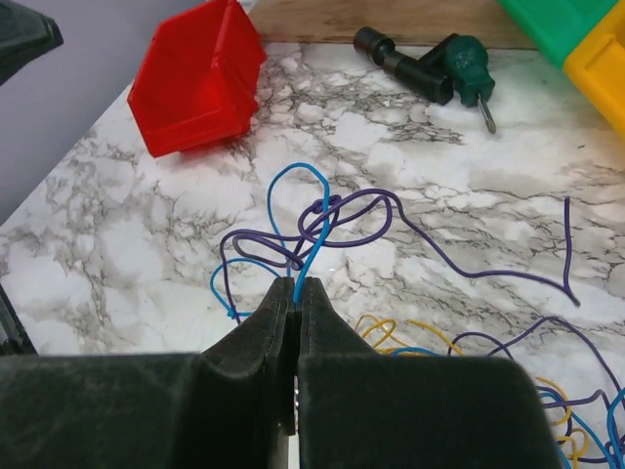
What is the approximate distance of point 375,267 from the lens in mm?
288

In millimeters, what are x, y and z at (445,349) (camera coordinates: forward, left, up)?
(240, -82, -71)

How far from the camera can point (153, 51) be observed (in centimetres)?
45.4

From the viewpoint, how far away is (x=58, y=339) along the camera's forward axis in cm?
39.3

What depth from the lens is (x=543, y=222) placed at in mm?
253

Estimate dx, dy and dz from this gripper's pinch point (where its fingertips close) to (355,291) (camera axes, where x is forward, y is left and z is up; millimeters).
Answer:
(135, -36, -21)

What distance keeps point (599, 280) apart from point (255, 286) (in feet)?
0.788

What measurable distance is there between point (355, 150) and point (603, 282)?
0.212 metres

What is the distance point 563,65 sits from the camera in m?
0.251

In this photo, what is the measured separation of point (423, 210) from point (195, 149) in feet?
0.947

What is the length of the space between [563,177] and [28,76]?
0.705 metres

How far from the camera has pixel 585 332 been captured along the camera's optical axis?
0.215 metres

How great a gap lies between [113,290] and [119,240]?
0.208 feet

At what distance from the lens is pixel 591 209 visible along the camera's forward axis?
0.244 m

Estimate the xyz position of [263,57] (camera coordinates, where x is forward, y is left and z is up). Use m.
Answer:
(0.480, 0.065, 0.226)

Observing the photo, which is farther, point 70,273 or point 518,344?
point 70,273

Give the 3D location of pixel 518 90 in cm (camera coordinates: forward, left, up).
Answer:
(31.0, -16.6, 11.9)

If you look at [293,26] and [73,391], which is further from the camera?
[293,26]

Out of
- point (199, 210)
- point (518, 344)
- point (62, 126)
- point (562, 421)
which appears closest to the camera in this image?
point (562, 421)

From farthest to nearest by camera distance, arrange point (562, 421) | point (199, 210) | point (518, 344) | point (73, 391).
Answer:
point (199, 210)
point (518, 344)
point (562, 421)
point (73, 391)

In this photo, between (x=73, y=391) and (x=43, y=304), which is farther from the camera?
(x=43, y=304)

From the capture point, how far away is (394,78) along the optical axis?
1.211ft

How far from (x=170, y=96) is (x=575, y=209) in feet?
1.434

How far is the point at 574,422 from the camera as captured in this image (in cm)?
19.8

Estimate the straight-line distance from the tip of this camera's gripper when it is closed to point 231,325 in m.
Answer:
0.184

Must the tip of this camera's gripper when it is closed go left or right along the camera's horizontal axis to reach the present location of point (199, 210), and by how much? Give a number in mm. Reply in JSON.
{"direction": "left", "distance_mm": 114}

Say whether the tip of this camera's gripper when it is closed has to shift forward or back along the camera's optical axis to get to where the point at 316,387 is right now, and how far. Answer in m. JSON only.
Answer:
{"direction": "back", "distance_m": 0.117}
